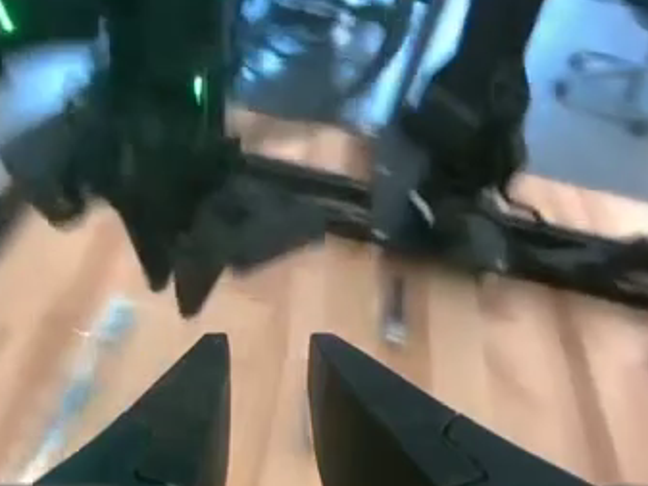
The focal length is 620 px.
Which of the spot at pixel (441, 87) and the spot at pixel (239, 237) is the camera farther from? the spot at pixel (441, 87)
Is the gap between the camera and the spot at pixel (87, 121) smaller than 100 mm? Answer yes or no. no
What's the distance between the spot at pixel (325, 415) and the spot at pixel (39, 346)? 382 mm
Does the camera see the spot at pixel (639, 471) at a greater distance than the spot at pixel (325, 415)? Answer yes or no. yes
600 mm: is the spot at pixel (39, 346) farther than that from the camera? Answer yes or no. no
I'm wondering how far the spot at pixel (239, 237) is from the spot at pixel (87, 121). 86 mm
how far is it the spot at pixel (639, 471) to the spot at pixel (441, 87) 311 mm
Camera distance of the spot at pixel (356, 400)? 80 mm
